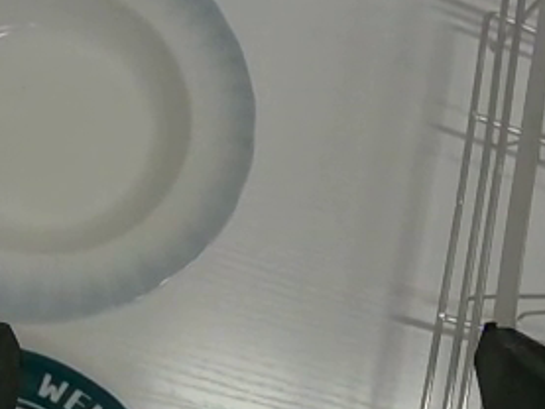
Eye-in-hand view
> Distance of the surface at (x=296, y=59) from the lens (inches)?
~15.7 inches
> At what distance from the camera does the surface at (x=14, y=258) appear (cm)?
~32.5 centimeters
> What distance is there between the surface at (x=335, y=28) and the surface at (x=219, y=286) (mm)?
~152 millimeters
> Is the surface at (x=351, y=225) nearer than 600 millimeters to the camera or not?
Yes
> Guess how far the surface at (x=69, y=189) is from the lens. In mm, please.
~345 millimeters
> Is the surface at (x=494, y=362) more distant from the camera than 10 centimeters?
Yes
